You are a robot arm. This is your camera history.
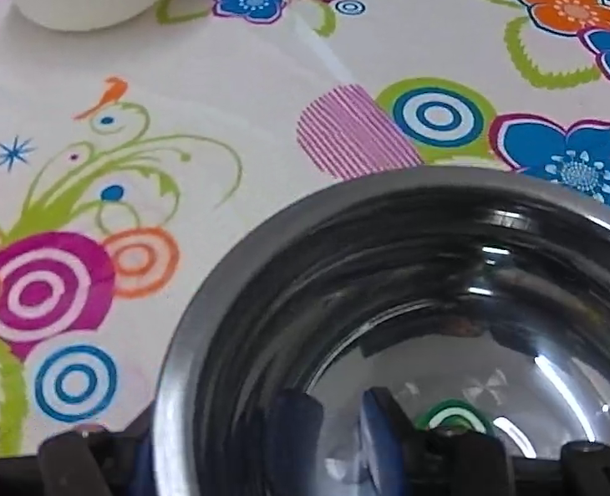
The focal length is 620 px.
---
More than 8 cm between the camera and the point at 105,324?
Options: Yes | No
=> Yes
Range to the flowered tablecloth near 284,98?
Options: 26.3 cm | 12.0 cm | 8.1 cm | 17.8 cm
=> 26.3 cm
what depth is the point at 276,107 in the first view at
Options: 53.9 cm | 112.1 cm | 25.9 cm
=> 25.9 cm
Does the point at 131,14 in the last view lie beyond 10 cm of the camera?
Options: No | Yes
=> Yes
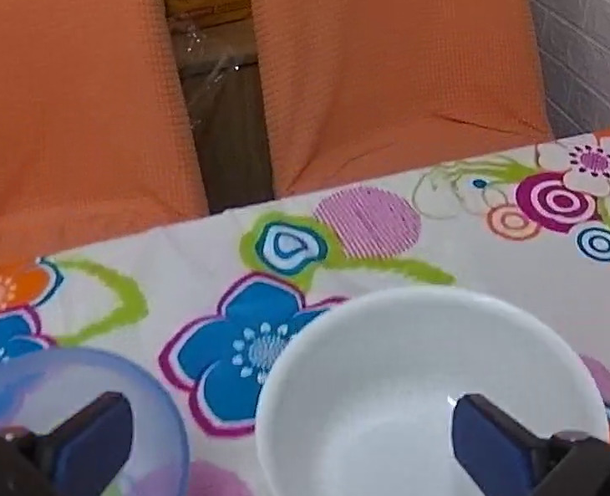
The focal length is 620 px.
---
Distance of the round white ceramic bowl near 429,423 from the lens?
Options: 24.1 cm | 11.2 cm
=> 24.1 cm
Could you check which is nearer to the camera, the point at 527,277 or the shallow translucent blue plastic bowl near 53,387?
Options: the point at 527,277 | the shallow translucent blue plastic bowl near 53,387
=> the shallow translucent blue plastic bowl near 53,387
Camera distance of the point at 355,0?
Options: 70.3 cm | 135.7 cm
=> 70.3 cm
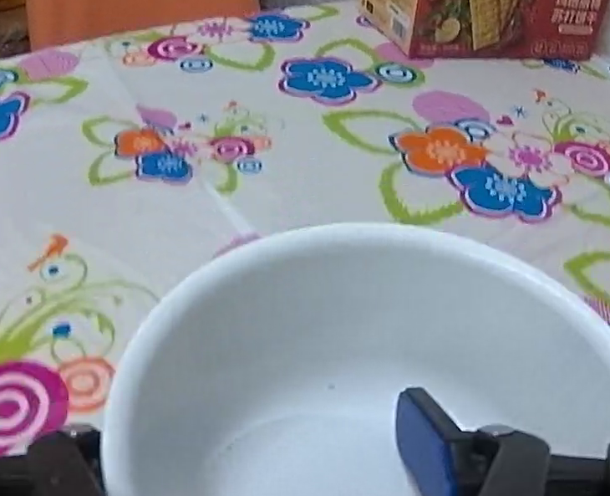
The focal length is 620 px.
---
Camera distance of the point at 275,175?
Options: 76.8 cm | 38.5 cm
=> 38.5 cm
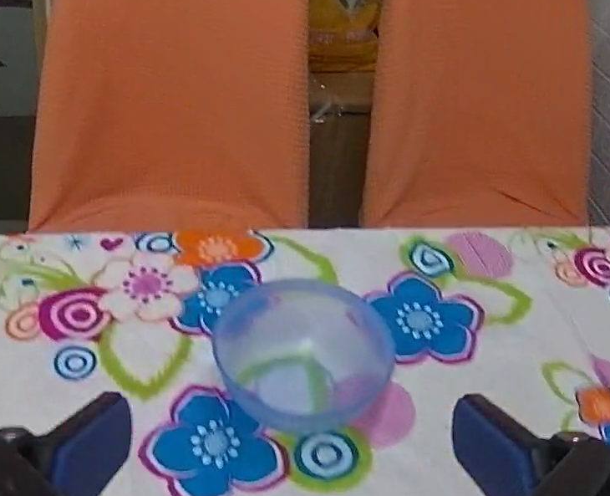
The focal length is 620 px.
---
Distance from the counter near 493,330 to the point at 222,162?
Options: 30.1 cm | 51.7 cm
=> 51.7 cm
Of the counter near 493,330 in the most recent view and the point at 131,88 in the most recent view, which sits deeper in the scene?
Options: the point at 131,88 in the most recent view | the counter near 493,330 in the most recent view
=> the point at 131,88 in the most recent view
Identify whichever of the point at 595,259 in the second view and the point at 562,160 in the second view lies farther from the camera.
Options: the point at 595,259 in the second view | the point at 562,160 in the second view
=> the point at 562,160 in the second view
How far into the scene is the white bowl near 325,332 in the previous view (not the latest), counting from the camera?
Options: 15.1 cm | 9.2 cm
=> 15.1 cm
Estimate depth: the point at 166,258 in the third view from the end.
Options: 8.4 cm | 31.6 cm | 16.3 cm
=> 31.6 cm
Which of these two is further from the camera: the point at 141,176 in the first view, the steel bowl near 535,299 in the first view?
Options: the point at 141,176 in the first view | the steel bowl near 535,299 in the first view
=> the point at 141,176 in the first view
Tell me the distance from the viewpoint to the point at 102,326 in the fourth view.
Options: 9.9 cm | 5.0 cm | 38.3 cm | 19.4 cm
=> 38.3 cm
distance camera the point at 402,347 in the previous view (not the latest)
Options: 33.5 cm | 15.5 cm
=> 15.5 cm
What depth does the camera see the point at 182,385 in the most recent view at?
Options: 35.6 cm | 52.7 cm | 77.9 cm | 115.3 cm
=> 35.6 cm
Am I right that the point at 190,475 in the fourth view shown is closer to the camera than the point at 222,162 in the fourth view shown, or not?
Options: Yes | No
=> Yes
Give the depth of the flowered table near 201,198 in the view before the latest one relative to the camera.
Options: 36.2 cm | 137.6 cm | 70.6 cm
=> 36.2 cm
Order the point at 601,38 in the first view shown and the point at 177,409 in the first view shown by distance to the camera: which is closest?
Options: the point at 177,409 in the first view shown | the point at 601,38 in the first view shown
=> the point at 177,409 in the first view shown
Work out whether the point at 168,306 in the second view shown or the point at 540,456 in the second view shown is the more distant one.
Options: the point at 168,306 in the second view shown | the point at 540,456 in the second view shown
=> the point at 168,306 in the second view shown
